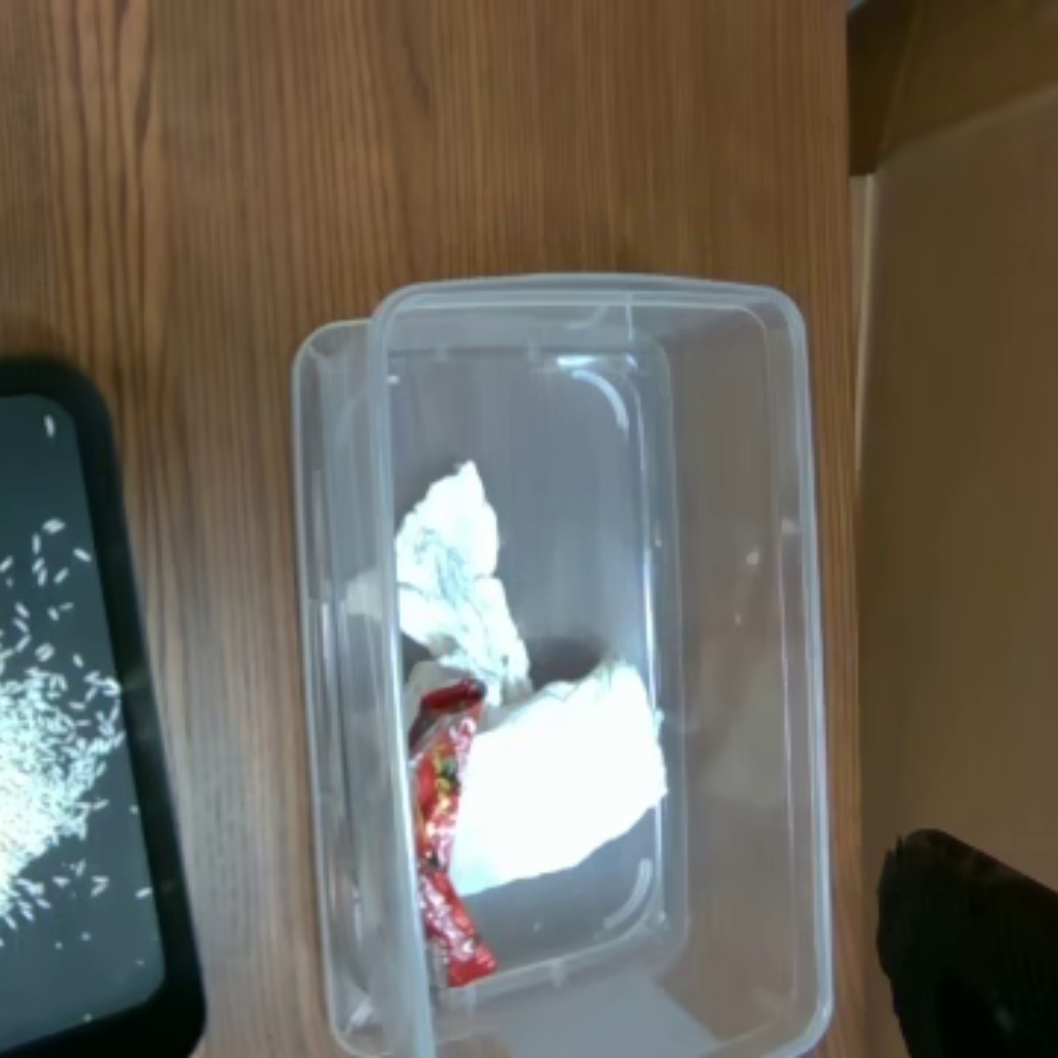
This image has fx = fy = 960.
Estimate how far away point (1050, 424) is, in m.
0.473
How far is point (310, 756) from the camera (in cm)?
41.4
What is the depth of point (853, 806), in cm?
55.7
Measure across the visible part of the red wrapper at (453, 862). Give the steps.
True span ≈ 12.7 cm
Edge pixels: (446, 690), (459, 986)
Span in the image = √((459 - 446)² + (986 - 690)²) = 296 px
